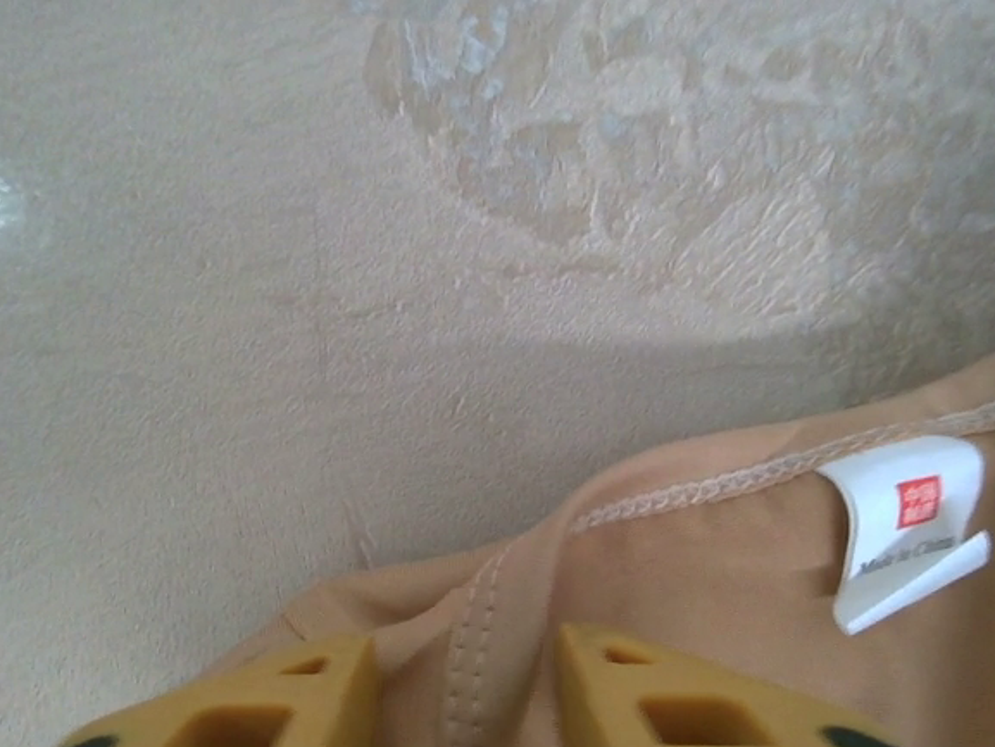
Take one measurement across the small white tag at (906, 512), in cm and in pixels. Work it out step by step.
Real span ≈ 2.6 cm
Opposite edges: (899, 441), (915, 603)
Apparent span = √((915 − 899)² + (603 − 441)²) = 163 px
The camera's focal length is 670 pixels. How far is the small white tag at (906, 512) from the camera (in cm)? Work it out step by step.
Depth = focal length × real span ÷ apparent span = 670 × 2.6 ÷ 163 = 10.7 cm
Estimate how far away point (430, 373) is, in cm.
13.6
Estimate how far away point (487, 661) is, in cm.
9.0
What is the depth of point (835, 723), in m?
0.064
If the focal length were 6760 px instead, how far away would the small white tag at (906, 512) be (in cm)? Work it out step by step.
Depth = focal length × real span ÷ apparent span = 6760 × 2.6 ÷ 163 = 107.8 cm
